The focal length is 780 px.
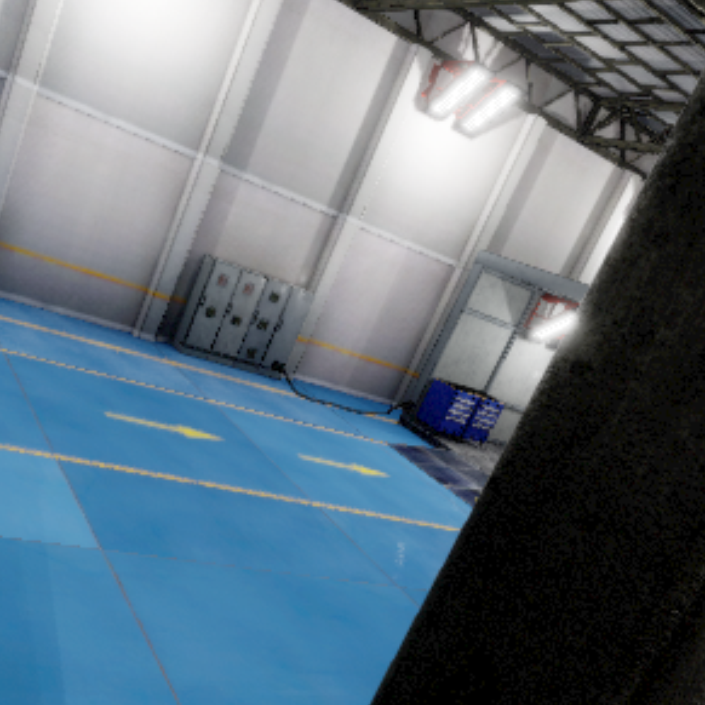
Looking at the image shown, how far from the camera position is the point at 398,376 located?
21.7 m

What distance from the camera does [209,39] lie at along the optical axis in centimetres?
1585

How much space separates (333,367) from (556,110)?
845 cm

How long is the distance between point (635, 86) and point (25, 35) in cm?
1364

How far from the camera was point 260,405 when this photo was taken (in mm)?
15525

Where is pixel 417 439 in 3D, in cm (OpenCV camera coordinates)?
(138, 213, 1887)

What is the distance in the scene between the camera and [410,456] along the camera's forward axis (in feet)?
54.8

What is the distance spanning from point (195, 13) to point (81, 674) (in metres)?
13.7

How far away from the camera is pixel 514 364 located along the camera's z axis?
2098cm

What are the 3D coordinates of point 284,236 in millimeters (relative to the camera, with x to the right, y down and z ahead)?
(-1707, -2630, 18286)

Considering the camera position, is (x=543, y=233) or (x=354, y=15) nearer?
(x=354, y=15)

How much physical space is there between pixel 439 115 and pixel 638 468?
61.9ft

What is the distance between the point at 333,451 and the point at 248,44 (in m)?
8.37

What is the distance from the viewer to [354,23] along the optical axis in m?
17.5

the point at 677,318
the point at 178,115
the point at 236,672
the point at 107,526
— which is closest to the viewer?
the point at 677,318

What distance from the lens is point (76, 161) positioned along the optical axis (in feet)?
49.5

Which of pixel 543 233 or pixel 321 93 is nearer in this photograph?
pixel 321 93

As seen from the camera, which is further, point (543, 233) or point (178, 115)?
point (543, 233)

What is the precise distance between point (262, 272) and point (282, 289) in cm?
72

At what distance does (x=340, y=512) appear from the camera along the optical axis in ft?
37.4

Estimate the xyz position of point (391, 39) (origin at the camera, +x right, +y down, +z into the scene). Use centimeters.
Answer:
(63, -674, 1813)

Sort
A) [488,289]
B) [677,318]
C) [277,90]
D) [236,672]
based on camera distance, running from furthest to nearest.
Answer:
[488,289] > [277,90] > [236,672] > [677,318]

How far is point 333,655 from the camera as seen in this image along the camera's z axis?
729cm
